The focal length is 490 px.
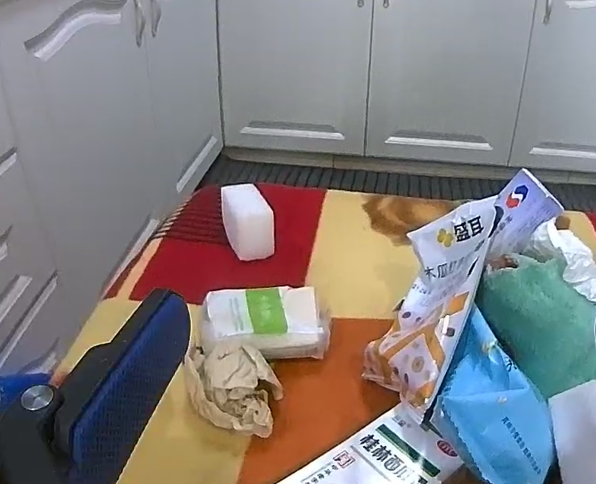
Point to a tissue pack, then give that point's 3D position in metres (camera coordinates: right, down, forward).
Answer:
[265,320], at (-0.021, 0.050, 0.309)

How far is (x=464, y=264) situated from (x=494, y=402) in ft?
0.324

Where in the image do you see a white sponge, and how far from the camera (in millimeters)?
[249,223], 374 millimeters

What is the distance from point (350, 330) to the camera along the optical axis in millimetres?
330

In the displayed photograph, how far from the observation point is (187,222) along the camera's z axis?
0.436m

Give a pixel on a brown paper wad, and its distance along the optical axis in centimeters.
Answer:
(232,387), 25.2 centimeters

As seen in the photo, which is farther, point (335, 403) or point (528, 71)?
point (528, 71)

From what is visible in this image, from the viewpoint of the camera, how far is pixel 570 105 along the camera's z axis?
1.252 meters

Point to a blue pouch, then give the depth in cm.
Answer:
[496,414], 18.2 cm

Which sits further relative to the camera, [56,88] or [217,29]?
[217,29]

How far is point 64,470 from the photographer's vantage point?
6.5 centimetres

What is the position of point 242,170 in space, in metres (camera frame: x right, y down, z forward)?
(-0.173, -0.216, 1.506)

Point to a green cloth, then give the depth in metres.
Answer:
(526, 309), 0.236 metres

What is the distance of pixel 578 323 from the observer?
0.229m

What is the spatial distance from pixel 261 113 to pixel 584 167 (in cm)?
104.3

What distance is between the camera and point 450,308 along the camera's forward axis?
23.0 centimetres

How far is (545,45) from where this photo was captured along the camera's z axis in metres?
1.160

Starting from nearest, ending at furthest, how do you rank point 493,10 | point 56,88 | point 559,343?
point 559,343
point 56,88
point 493,10

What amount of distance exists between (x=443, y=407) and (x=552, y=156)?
56.03 inches

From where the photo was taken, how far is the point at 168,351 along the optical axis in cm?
10.7

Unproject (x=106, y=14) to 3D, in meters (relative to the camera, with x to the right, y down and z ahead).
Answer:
(-0.358, -0.380, 0.755)

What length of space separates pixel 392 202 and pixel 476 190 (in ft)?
3.469
